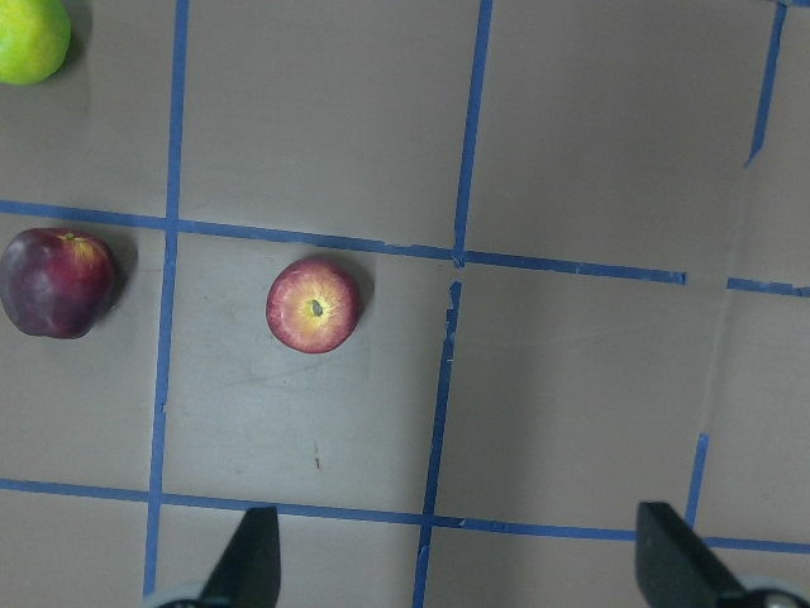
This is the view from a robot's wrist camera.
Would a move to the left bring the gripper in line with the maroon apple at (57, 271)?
Yep.
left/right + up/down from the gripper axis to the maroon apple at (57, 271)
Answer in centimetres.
Shift 26.9 cm left and 5.2 cm up.
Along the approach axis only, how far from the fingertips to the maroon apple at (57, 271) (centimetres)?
Something like 27.0 cm.
